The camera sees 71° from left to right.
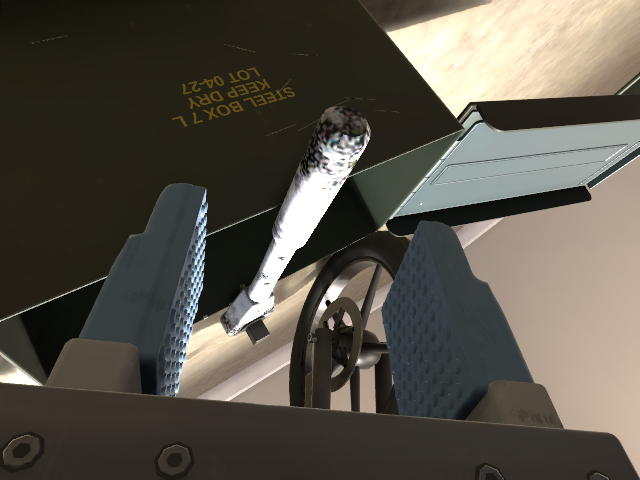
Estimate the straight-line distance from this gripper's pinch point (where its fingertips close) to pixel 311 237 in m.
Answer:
0.253

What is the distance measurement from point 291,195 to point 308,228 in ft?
0.072

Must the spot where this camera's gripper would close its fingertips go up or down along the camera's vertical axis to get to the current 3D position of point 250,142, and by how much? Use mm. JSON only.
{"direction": "up", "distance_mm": 55}

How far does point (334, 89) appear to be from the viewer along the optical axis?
27.0 cm

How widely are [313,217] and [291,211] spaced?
0.010 metres

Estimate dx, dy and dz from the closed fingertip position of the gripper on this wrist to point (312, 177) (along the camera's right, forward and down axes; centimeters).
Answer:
(0.2, 4.9, -2.9)

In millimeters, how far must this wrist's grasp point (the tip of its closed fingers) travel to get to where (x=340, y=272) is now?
1069

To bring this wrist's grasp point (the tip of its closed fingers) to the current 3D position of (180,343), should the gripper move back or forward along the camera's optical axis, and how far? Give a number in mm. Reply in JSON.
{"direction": "back", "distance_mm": 27}

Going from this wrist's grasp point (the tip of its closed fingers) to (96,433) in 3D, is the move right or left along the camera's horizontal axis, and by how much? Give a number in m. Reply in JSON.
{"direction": "left", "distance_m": 0.024}

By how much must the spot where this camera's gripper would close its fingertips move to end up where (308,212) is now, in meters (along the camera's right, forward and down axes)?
(-0.001, 0.070, -0.017)

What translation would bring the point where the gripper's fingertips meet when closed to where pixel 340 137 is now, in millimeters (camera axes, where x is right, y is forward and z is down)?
(12, 29, -41)

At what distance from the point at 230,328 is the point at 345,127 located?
0.729ft

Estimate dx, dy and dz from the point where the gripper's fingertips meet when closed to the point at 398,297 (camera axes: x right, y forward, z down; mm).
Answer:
(27, 1, 12)

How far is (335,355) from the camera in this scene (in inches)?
40.52

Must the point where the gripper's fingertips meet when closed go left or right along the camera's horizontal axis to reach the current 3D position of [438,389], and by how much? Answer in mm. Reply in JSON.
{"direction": "right", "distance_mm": 30}

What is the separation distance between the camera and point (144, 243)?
0.094 m

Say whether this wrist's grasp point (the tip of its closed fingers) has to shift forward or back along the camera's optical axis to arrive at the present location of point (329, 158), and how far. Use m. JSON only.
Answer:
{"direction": "forward", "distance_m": 0.037}

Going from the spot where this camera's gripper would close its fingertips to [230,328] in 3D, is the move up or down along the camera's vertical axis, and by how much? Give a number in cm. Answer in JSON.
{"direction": "down", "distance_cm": 6.2}

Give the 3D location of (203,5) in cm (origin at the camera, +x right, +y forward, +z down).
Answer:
(-6.9, 26.9, -14.0)

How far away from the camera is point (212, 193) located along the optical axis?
0.698ft
